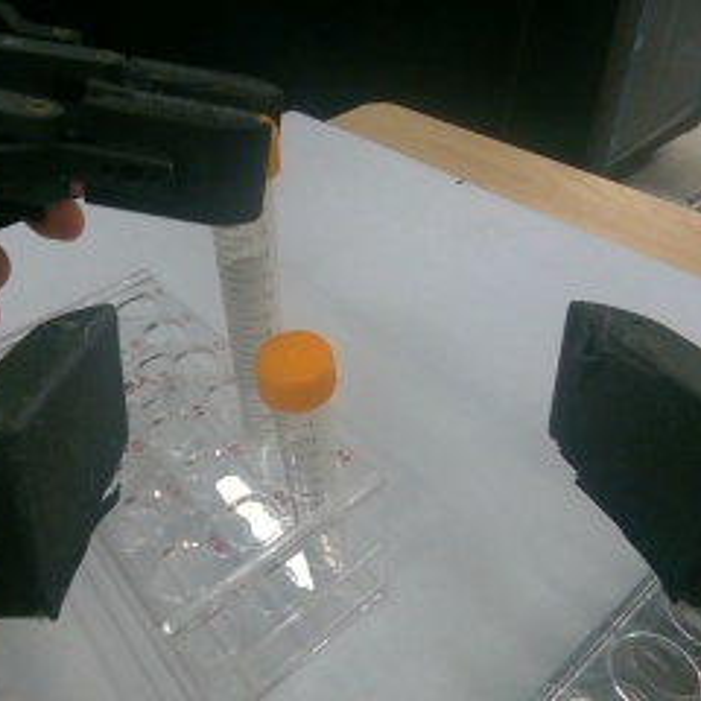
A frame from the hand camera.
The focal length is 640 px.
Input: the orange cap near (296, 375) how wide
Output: About 2.0 cm
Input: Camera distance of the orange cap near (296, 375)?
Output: About 15.9 cm
